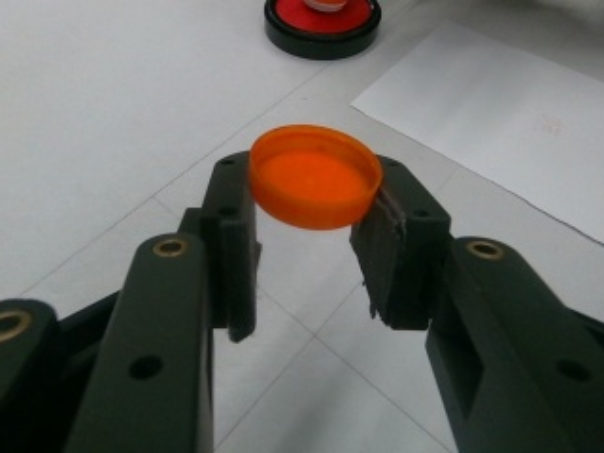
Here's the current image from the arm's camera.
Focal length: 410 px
The camera is separated from the spot at pixel x=138, y=123 by 19.8 centimetres.
The camera is separated from the orange cap located at x=314, y=189 by 10.0 centimetres.
Taking depth into account, the orange cap located at x=314, y=189 and the paper located at x=529, y=121 are 16.4 centimetres apart.
The actual distance between the spot at pixel x=165, y=321 and the spot at pixel x=589, y=219 is close to 18.8 centimetres.
Of the two, the paper located at x=529, y=121 and the spot at pixel x=242, y=380, the farther is the paper located at x=529, y=121.
The distance separating the spot at pixel x=100, y=201 and the spot at pixel x=242, y=380 is roughly 9.9 centimetres.
Comparing the spot at pixel x=50, y=246 and the spot at pixel x=438, y=48, the smaller distance from the camera belongs to the spot at pixel x=50, y=246.
The distance separating the spot at pixel x=438, y=48 and the spot at pixel x=50, y=246 is roughly 22.9 centimetres.
